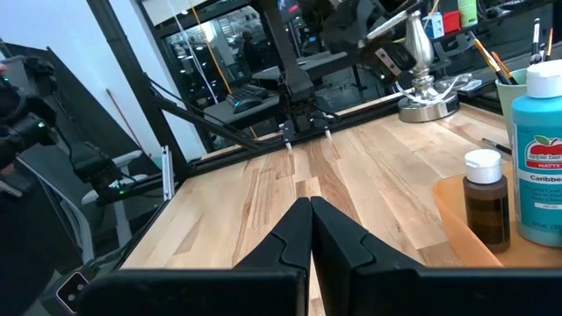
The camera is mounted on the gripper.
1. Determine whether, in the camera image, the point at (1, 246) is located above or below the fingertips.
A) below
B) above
A
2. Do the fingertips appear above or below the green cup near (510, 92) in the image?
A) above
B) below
B
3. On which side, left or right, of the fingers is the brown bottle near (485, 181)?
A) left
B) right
B
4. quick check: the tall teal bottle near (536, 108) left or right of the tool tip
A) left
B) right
B
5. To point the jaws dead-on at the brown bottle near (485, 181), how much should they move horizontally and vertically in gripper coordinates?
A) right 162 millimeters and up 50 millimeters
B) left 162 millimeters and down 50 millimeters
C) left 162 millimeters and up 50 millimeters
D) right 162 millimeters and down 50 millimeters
D
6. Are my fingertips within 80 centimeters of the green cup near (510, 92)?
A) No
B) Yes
B
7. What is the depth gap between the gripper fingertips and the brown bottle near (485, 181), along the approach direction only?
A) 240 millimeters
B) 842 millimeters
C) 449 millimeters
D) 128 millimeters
D
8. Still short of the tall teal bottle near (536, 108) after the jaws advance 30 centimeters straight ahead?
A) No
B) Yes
A
